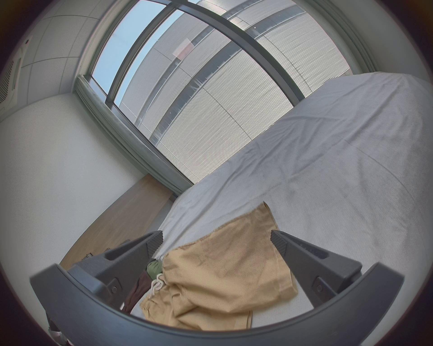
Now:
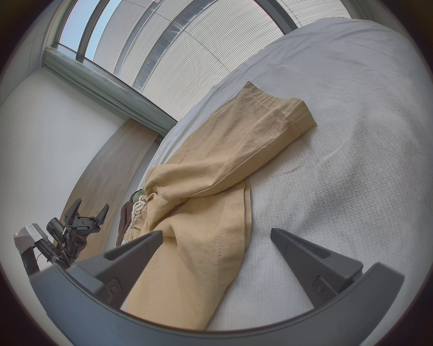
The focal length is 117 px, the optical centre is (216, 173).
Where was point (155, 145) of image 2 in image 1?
[168, 203]
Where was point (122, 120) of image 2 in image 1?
[141, 174]
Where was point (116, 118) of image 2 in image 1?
[135, 171]
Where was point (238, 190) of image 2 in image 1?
[245, 316]
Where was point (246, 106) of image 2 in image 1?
[258, 236]
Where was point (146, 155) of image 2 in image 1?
[159, 213]
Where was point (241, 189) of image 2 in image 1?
[247, 316]
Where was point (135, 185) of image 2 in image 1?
hidden
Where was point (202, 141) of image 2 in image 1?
[220, 253]
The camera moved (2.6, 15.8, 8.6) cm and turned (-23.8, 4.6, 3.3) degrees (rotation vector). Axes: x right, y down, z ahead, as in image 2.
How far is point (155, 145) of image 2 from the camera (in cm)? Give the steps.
In image 1: (168, 203)
Lens distortion: too large to triangulate
Depth ≈ 118.0 cm
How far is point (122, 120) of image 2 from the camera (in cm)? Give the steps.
In image 1: (141, 174)
Lens distortion: too large to triangulate
Depth ≈ 105.6 cm
